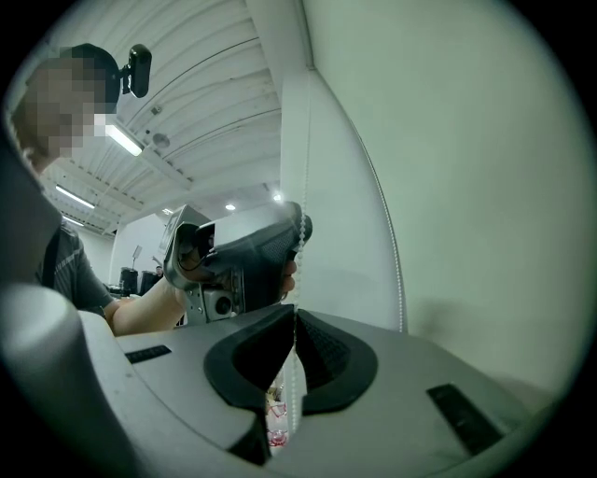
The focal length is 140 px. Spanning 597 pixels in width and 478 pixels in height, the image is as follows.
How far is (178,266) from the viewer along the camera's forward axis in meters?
0.12

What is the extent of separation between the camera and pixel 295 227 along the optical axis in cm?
12.1

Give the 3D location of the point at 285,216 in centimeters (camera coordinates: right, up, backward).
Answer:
(-0.7, 2.0, -11.8)

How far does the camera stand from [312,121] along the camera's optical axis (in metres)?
0.37

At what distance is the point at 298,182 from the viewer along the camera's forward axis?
12.51 inches

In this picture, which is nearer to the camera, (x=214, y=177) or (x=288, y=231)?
(x=288, y=231)

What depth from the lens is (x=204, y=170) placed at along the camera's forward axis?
1652 mm

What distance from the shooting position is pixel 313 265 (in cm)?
26.1

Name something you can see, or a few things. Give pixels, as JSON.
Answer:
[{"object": "bead chain", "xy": [307, 140]}]

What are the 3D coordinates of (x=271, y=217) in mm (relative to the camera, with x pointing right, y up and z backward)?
(-19, 20, -119)

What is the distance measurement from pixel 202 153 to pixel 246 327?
201.2 cm

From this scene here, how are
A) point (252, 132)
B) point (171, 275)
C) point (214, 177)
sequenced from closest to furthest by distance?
1. point (171, 275)
2. point (252, 132)
3. point (214, 177)

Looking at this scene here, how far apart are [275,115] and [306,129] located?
1.09 metres

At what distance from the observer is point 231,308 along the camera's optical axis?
0.14m

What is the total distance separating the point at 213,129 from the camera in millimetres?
1092

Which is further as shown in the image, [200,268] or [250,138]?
[250,138]

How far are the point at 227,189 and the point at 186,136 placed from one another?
0.87 meters

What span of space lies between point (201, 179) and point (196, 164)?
310 mm
